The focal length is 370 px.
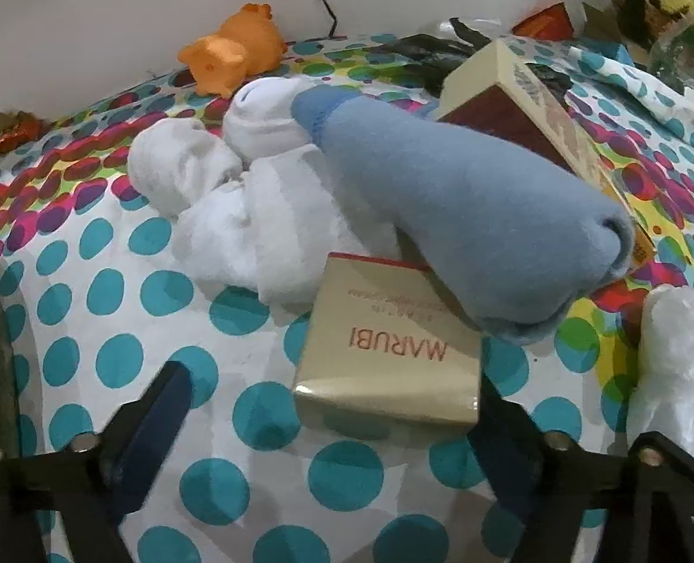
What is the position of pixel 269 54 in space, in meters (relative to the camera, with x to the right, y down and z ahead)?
(-0.054, -0.164, 0.225)

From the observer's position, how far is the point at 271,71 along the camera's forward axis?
24.4cm

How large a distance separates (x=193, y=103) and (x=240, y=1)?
0.104m

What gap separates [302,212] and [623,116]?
12.06 inches

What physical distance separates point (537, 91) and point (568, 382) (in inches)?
4.18

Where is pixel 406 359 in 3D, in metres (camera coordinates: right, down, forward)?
(0.014, 0.018, 0.085)

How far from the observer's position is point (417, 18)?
280 mm

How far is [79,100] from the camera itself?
239 millimetres

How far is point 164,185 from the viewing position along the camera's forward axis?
12.9cm

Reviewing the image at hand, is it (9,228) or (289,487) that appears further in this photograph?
(9,228)

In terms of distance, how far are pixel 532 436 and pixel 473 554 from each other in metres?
0.058

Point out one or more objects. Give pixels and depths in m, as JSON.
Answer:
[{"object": "orange toy pig", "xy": [231, 55], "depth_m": 0.193}, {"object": "rolled blue sock", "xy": [454, 213], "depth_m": 0.074}, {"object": "gold MARUBI box", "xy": [386, 344], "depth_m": 0.086}, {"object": "dotted tablecloth", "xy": [228, 493], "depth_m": 0.104}]

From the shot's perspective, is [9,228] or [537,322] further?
[9,228]

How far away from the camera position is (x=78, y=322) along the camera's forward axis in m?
0.135

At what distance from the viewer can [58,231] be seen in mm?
164

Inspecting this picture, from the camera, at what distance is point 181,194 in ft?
0.422

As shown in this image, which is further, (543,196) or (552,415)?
(552,415)

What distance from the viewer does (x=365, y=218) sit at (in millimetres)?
110
